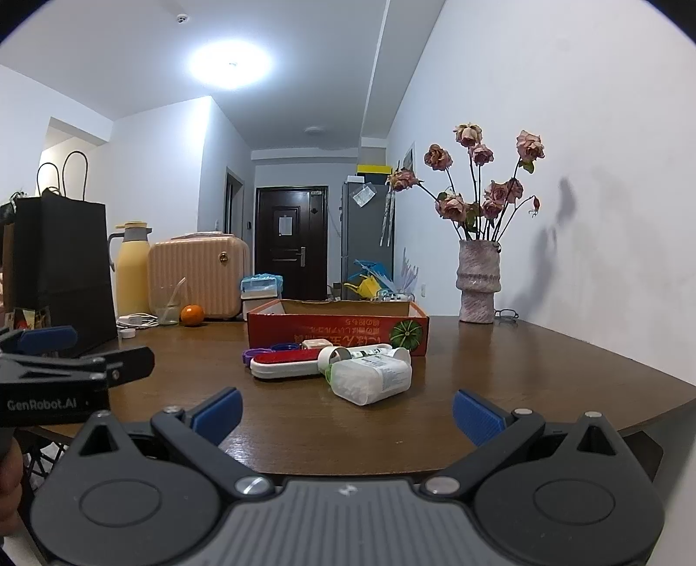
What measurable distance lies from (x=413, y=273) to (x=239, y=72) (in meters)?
2.457

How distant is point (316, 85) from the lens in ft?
8.657

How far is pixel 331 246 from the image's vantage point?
16.626ft

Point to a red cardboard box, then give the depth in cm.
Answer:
[337, 331], 56.7 cm

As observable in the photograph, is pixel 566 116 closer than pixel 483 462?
No

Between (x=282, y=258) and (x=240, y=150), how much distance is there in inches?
72.85

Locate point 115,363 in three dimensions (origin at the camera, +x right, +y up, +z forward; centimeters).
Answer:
(-12.3, -2.6, 13.6)

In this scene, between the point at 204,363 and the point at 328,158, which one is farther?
the point at 328,158

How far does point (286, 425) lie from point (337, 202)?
16.421 feet

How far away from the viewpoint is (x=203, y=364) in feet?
1.609

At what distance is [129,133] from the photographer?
2569 millimetres

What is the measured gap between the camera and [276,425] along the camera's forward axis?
0.312 meters

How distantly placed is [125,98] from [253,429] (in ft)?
12.275

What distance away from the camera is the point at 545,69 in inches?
24.59

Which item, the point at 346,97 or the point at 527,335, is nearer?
the point at 527,335

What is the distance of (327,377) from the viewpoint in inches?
16.90

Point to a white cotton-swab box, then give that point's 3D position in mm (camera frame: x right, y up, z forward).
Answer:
(372, 381), at (26, -75, 358)

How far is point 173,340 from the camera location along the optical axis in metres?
0.639

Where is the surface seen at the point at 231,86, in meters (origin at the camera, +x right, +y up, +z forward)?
(-1.180, 2.272, 2.486)
